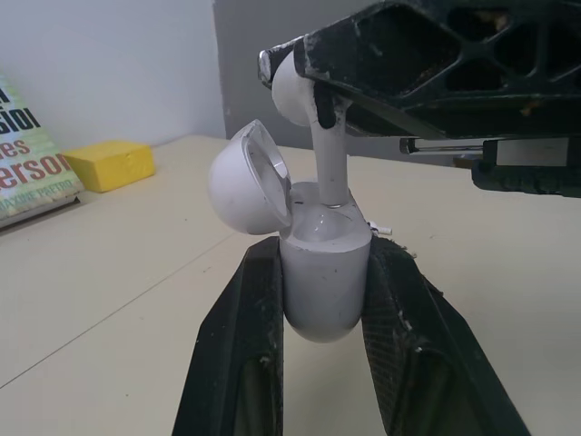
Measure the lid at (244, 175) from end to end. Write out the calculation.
Actual size ~ 2.1 cm
Opposite edges: (228, 143), (272, 232)
Apparent size = sqrt((272 - 228)**2 + (232 - 143)**2) = 99 px
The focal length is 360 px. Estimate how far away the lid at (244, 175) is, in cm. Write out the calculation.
Distance from the camera = focal length * actual size / apparent size = 360 * 2.1 / 99 = 7.6 cm
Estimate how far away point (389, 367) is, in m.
0.07
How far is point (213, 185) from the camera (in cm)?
7.4
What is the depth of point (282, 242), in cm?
7.9
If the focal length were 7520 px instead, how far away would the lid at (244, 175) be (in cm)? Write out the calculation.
Distance from the camera = focal length * actual size / apparent size = 7520 * 2.1 / 99 = 159.5 cm
